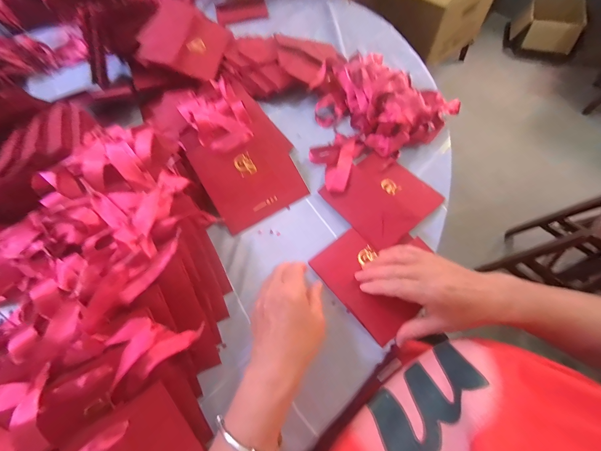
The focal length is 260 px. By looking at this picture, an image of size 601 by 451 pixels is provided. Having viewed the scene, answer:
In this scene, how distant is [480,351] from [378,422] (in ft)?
0.409

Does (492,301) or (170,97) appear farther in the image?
(170,97)

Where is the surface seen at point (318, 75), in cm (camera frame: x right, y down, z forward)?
(3.5, -28.8, 49.2)

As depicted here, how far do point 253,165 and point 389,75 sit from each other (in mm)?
269

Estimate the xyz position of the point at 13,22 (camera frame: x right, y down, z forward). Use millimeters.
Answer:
(-829, -587, 741)

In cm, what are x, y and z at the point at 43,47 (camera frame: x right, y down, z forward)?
(-65.8, -45.6, 65.7)

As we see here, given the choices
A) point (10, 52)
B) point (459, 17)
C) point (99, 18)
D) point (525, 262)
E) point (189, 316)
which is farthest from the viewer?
point (459, 17)

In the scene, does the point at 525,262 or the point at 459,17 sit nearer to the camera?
the point at 525,262

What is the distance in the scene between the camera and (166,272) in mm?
277

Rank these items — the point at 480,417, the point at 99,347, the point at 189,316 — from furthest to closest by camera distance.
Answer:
1. the point at 189,316
2. the point at 99,347
3. the point at 480,417

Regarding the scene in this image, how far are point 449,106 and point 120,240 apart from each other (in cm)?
55.8

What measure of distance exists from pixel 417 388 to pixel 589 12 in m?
2.794

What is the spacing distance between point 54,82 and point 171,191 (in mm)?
609

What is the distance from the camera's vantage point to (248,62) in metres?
0.514

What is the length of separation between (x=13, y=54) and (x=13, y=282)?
0.613 m

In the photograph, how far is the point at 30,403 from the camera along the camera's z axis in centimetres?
21.4

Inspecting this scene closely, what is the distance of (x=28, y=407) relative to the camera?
0.213 metres

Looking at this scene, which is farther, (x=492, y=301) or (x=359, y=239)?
(x=359, y=239)

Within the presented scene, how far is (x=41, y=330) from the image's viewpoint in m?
0.248

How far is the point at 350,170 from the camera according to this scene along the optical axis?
1.298 ft

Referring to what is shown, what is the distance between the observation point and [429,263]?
11.56 inches

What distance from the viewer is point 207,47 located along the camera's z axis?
525mm

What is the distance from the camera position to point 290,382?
232 millimetres
